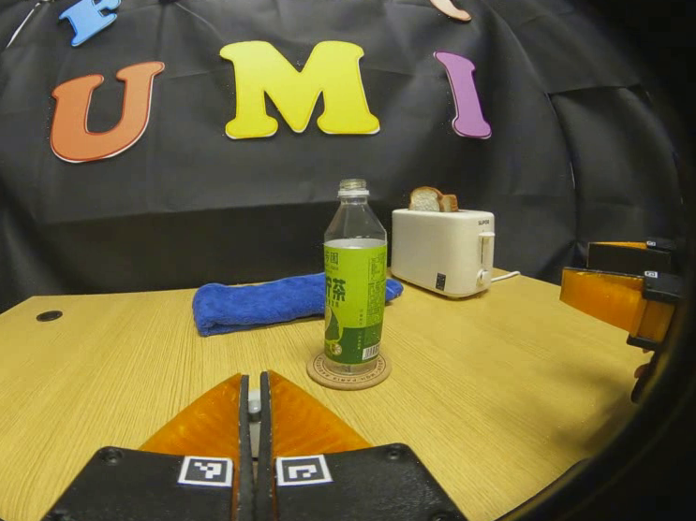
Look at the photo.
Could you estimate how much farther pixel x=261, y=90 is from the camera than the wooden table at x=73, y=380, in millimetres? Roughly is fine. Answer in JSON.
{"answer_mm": 353}
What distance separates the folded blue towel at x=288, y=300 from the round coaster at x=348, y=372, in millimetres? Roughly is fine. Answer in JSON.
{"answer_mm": 186}
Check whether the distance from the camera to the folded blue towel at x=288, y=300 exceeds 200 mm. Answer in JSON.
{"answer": true}
